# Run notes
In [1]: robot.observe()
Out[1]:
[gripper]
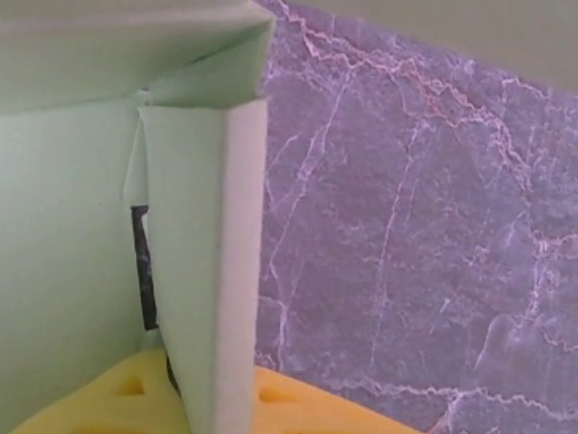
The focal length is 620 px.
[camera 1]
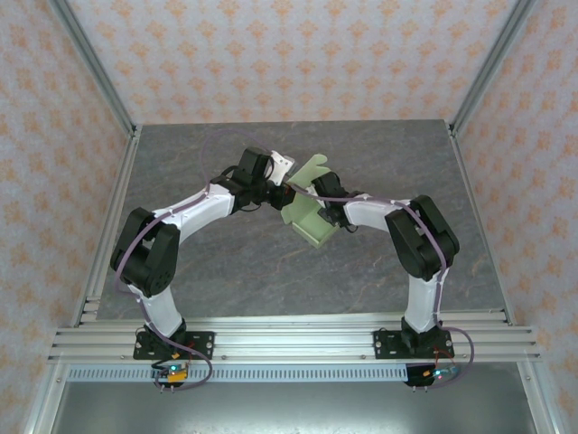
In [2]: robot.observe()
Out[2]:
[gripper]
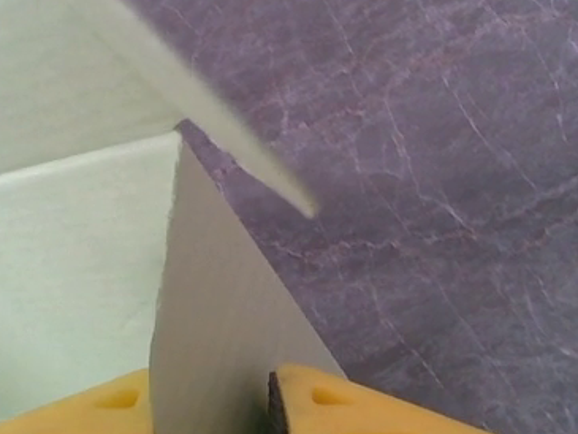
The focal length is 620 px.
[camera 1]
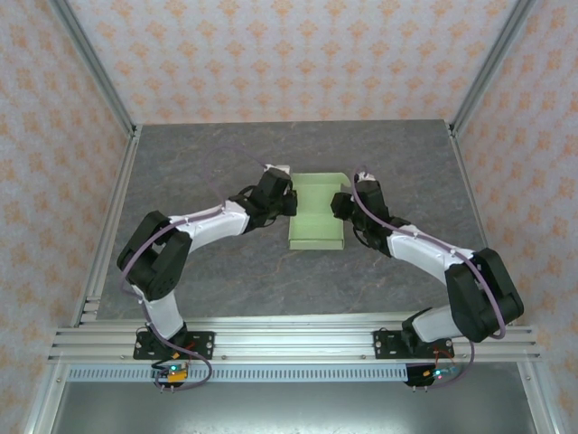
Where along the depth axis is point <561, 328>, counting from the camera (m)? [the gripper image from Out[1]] 0.170 m
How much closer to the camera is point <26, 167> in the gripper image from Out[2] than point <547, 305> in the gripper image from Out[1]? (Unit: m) 0.072 m
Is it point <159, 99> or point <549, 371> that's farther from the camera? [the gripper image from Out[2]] point <549, 371>
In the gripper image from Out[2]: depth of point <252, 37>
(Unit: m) 0.258 m
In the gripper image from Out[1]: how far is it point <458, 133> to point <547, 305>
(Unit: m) 0.056 m
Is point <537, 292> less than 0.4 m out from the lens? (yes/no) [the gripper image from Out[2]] yes
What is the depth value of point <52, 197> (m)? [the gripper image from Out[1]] 0.088 m
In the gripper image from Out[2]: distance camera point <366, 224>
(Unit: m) 0.215 m
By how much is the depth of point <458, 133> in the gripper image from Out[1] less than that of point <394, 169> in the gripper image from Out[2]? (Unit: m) 0.078 m
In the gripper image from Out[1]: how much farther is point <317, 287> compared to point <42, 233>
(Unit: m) 0.031 m
